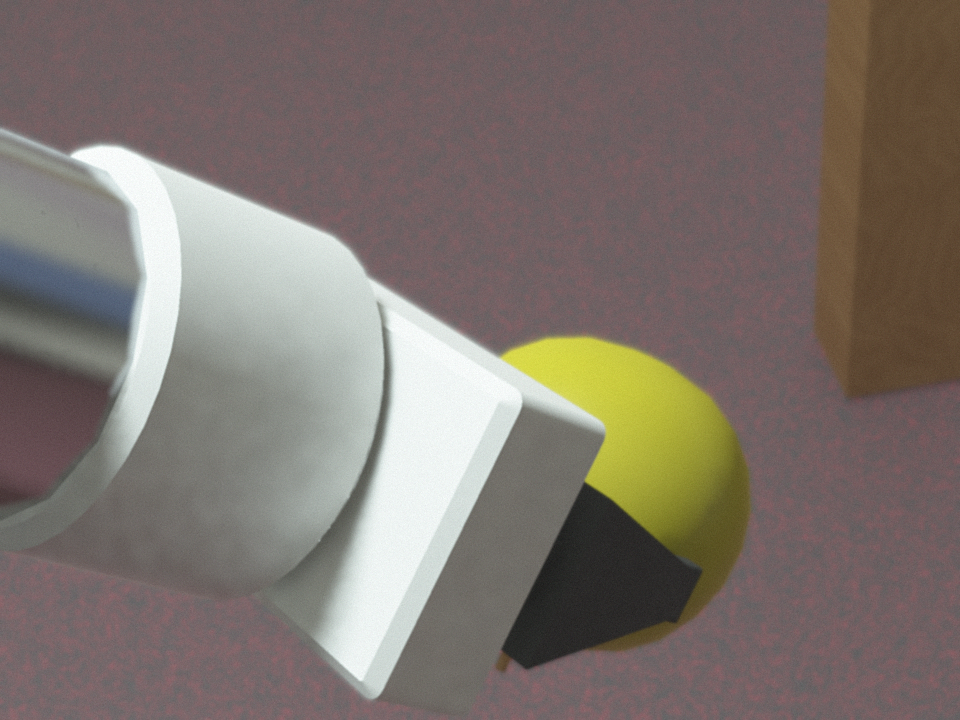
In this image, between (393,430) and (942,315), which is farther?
(942,315)

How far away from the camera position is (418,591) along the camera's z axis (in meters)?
0.311

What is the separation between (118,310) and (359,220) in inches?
66.60

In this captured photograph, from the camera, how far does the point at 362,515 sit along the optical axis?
0.323 m

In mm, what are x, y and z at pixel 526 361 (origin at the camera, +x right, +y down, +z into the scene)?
(9, 0, 389)

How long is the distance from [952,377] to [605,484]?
1412 mm

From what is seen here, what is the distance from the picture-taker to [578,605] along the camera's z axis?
336 millimetres

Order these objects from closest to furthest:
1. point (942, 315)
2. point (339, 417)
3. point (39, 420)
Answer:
point (39, 420) → point (339, 417) → point (942, 315)

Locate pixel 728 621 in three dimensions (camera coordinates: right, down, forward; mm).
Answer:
(191, 201, 1544)

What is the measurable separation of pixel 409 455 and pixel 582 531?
33mm

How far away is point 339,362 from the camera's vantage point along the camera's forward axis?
1.041ft

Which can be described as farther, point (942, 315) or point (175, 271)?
point (942, 315)

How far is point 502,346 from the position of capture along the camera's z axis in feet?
5.955

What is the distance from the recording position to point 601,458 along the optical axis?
0.371 m

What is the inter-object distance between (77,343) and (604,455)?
0.118 m

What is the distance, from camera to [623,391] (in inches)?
14.92

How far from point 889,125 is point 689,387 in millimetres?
1202

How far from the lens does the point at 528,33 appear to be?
2.225m

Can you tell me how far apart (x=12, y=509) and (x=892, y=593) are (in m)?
1.318

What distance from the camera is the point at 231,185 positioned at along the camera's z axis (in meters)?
2.041

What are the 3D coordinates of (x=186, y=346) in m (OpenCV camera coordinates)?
(-0.043, -0.002, 0.296)

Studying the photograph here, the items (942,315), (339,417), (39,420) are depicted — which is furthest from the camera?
(942,315)
